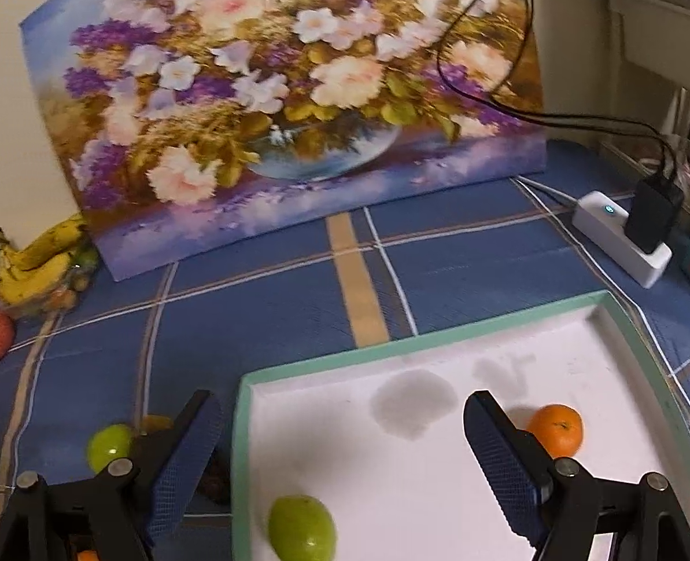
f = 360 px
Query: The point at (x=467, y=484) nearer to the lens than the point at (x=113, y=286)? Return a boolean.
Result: true
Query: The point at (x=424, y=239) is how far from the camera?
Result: about 34.3 cm
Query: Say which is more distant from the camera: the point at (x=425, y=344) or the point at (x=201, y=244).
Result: the point at (x=201, y=244)
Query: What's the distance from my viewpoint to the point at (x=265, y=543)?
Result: about 17.2 cm
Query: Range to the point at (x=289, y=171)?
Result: about 37.1 cm
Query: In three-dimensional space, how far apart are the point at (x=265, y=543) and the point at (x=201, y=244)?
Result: about 33.0 cm
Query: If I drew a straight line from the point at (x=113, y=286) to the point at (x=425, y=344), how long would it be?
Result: about 39.8 cm
